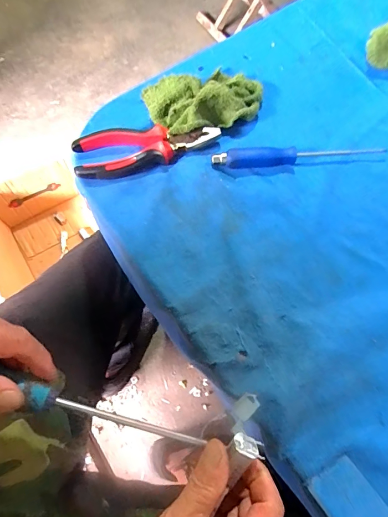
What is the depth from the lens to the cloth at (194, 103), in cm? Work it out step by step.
Opposite edges: (146, 108), (262, 93)
Real size parallel to the image plane ≈ 13.5 cm
Size in pixels = √((262 − 146)² + (108 − 93)²) = 117 px
Focal length ≈ 350 px
Depth = focal length × real size / size in pixels = 350 × 13.5 / 117 = 40.4 cm
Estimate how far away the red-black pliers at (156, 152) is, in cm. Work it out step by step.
Opposite edges: (73, 151), (221, 132)
Real size parallel to the image plane ≈ 16.4 cm
Size in pixels = √((221 − 73)² + (151 − 132)²) = 149 px
Depth = focal length × real size / size in pixels = 350 × 16.4 / 149 = 38.5 cm
